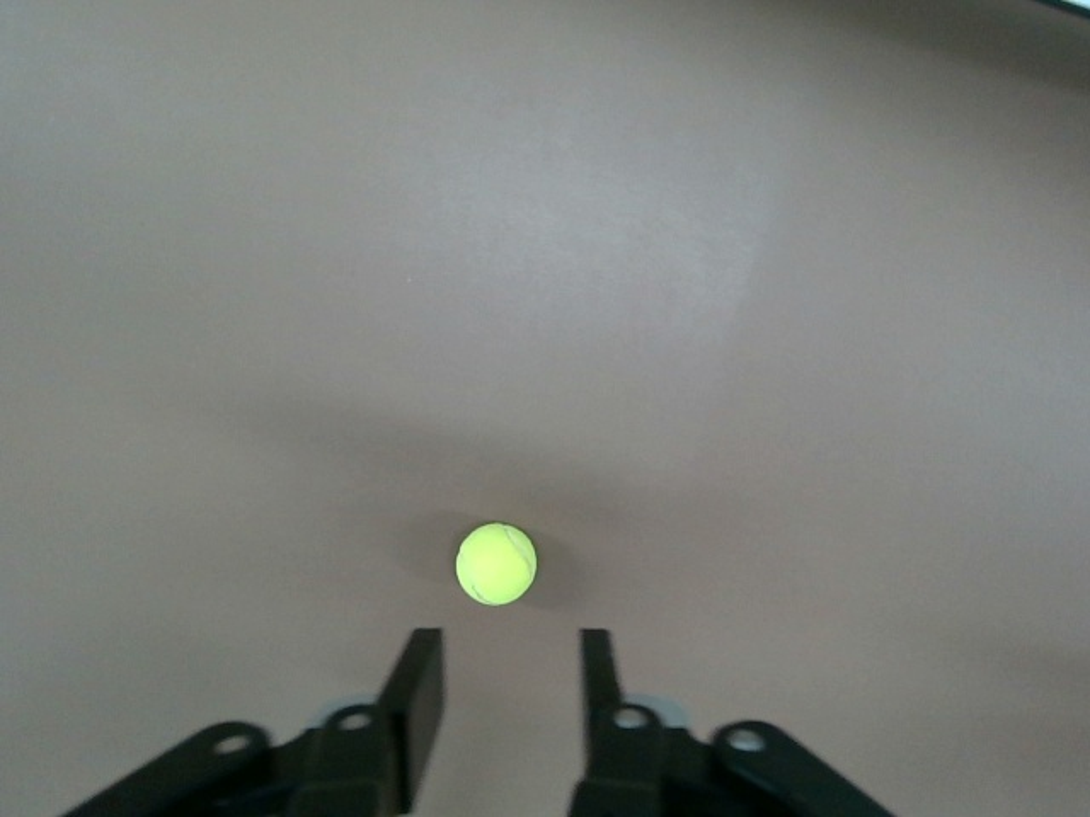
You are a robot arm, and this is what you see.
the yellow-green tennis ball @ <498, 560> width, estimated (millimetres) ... 62
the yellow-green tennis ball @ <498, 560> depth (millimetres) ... 516
